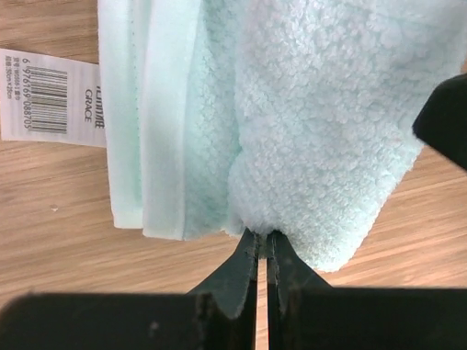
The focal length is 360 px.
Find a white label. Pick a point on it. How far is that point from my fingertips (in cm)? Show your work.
Where the fingertips would meet: pixel (265, 235), depth ≈ 14.9 cm
White label: pixel (49, 93), depth ≈ 12.3 cm
Forward = object depth − fingertip depth = 12.3 − 14.9 = -2.6 cm
Right of the fingertips ≈ -7.4 cm
Down from the fingertips ≈ -5.2 cm
Distance = √(forward² + right² + down²) = √((-2.6)² + (-7.4)² + (-5.2)²) = 9.4 cm
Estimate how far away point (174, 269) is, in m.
0.166
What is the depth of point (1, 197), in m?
0.133
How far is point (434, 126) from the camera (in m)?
0.073
